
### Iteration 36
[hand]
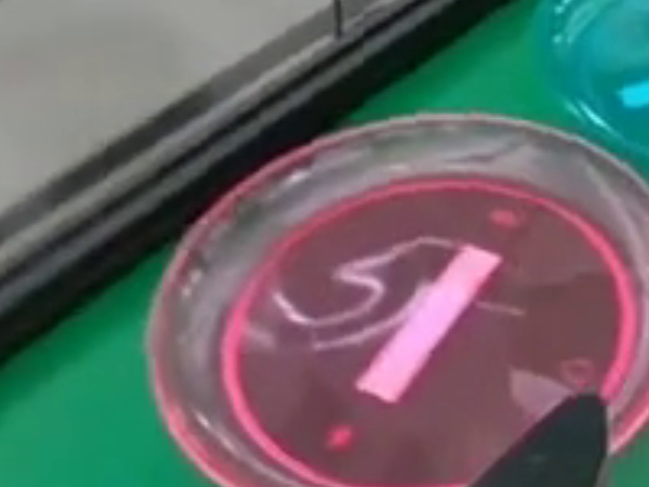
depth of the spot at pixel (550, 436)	9.1 cm
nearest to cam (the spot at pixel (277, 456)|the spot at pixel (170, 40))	the spot at pixel (277, 456)

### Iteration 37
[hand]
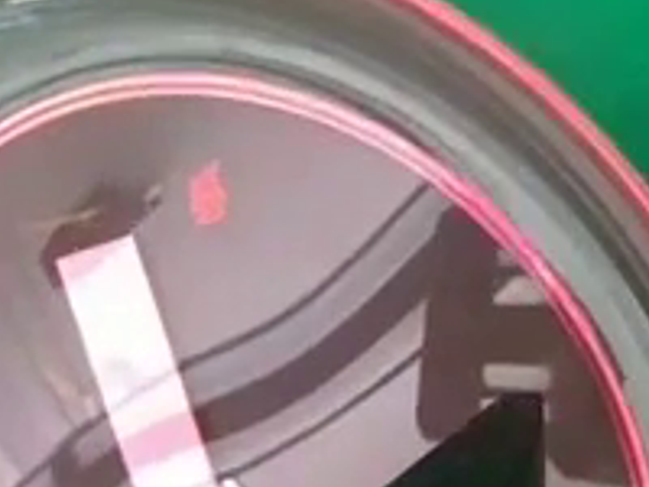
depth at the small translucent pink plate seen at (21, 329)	16.1 cm

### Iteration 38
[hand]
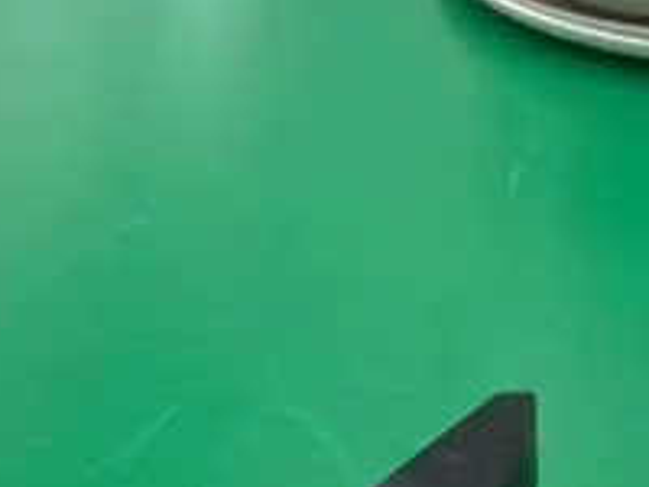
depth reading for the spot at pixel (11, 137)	42.2 cm
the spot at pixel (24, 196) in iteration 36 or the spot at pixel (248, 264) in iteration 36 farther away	the spot at pixel (24, 196) in iteration 36
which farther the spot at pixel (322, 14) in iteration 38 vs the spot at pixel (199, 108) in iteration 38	the spot at pixel (322, 14) in iteration 38
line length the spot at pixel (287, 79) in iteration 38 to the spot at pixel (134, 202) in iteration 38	10.1 cm
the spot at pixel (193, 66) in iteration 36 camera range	206.1 cm
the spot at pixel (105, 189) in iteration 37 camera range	15.2 cm
